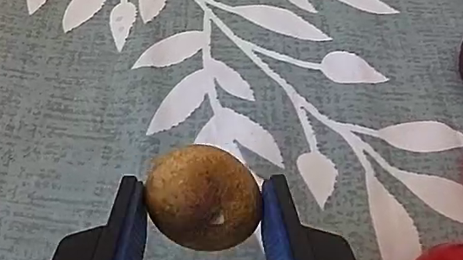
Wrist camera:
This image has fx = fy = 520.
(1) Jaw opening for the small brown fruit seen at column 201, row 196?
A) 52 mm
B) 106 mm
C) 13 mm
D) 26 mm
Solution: D) 26 mm
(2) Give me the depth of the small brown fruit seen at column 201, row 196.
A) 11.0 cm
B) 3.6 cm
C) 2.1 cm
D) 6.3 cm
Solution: A) 11.0 cm
